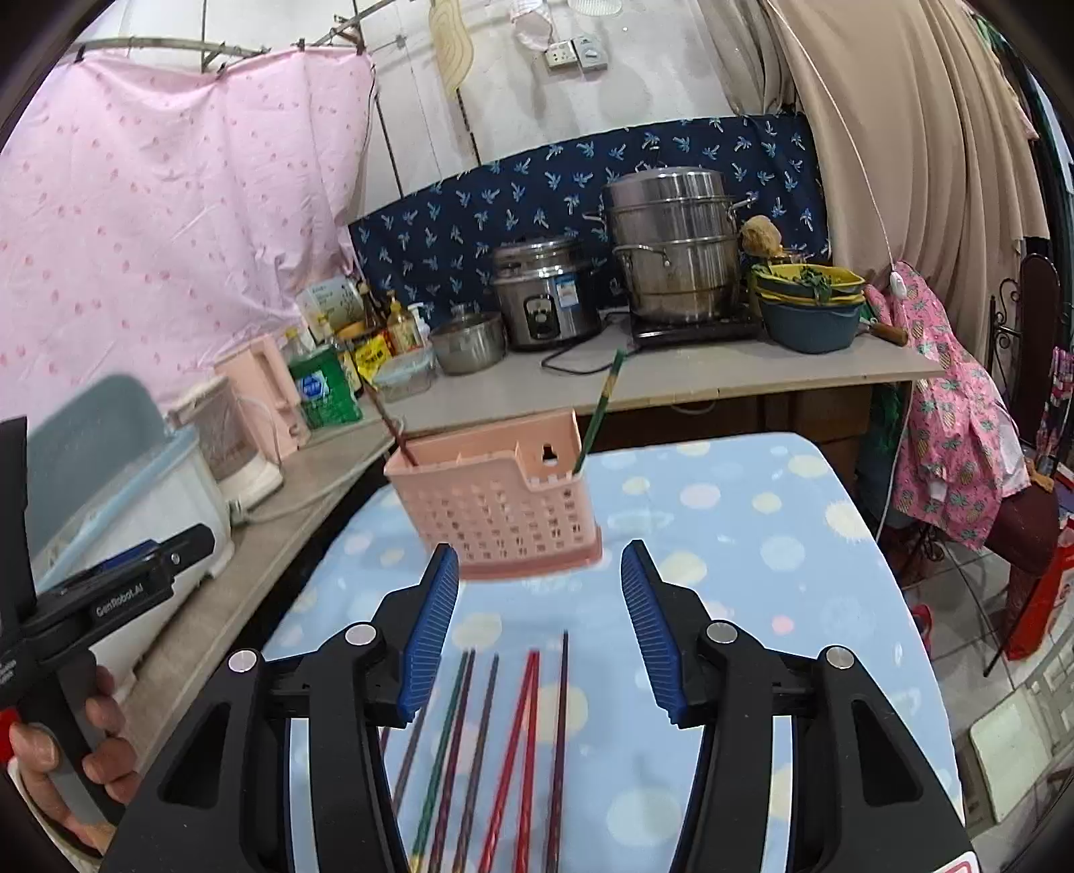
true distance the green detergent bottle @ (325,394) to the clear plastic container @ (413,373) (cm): 20.4
